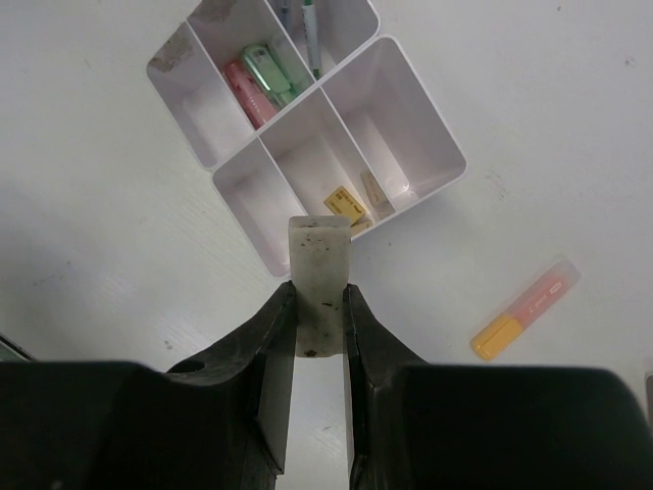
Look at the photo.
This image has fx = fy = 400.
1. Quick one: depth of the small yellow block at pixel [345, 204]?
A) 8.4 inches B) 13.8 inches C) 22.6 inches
B
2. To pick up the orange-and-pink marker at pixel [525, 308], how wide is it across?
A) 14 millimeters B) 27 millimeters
B
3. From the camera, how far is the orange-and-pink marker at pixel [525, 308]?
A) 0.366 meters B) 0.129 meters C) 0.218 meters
A
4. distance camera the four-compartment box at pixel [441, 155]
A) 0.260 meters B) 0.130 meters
A
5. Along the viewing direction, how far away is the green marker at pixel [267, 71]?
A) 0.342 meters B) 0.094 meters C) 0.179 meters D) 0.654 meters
A
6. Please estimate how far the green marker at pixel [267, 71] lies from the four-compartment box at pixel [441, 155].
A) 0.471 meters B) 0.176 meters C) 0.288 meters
B
